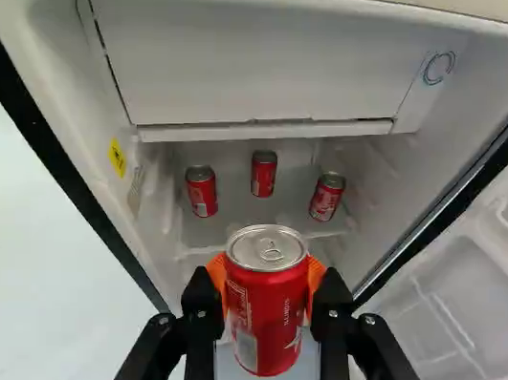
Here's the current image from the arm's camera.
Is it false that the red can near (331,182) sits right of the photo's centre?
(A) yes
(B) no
(B)
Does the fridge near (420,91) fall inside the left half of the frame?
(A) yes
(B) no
(B)
